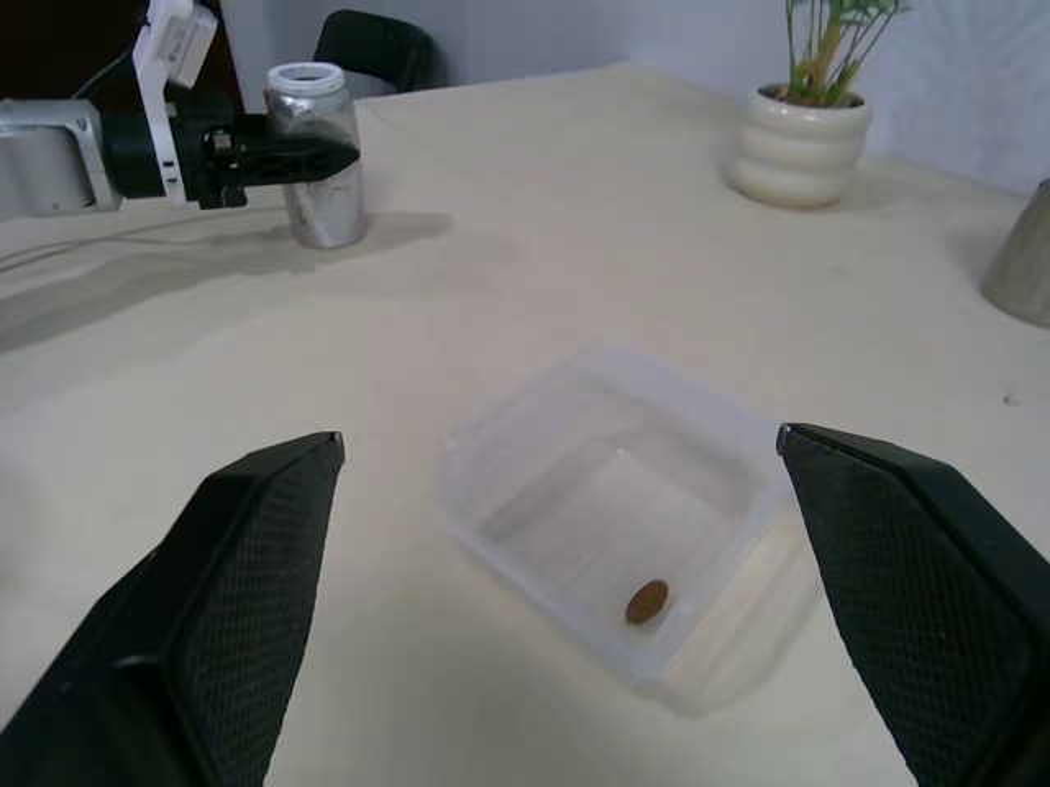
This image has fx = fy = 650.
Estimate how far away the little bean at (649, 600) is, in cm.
24.8
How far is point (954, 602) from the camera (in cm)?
6.5
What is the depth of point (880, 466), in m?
0.078
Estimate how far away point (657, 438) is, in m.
0.312
